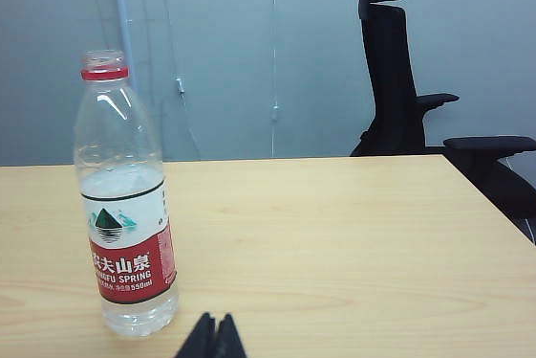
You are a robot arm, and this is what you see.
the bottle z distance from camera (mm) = 309
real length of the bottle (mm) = 224
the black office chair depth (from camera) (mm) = 1205
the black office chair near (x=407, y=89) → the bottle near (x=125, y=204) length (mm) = 1054
